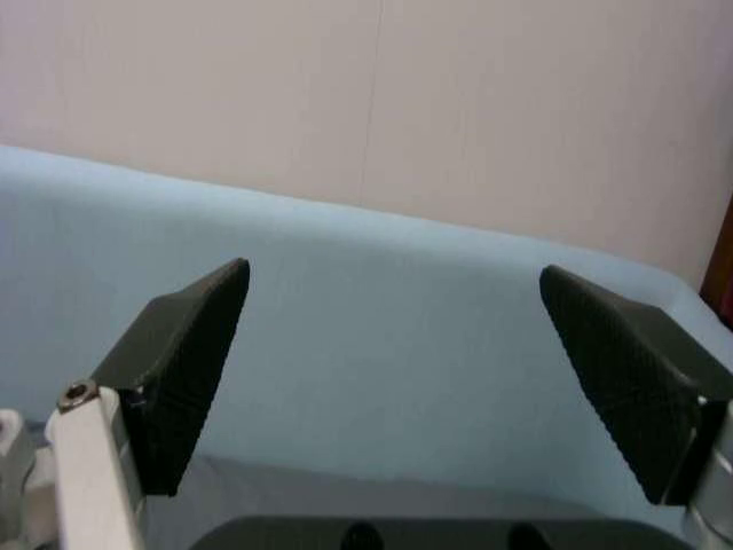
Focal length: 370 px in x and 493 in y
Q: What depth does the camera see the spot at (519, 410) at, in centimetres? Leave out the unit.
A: 70.9
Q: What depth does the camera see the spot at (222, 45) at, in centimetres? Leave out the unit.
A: 70.1
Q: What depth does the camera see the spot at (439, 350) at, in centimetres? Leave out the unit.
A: 68.0
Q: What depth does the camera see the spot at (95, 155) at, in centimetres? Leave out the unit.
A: 74.2
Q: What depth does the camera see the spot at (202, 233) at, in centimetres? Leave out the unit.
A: 64.3
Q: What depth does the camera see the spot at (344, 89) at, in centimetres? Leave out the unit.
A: 72.3
